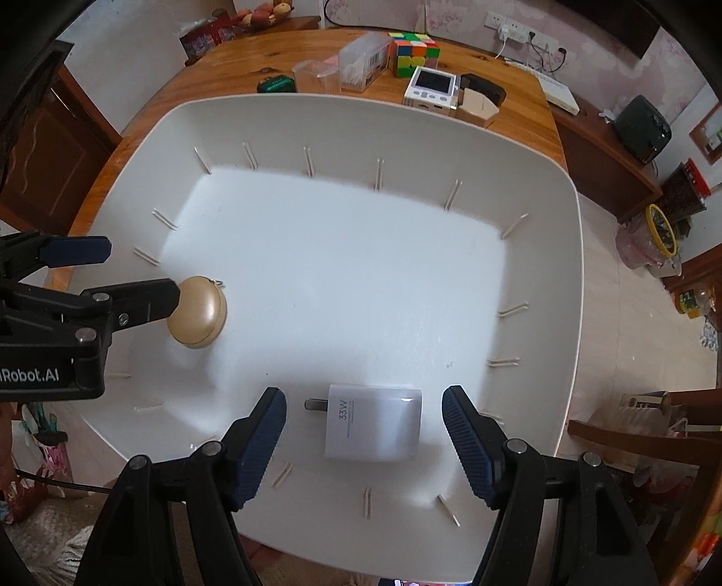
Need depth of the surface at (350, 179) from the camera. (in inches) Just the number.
8.0
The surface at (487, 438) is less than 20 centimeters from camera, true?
Yep
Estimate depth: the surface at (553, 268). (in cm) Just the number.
13.3
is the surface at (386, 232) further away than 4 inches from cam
Yep
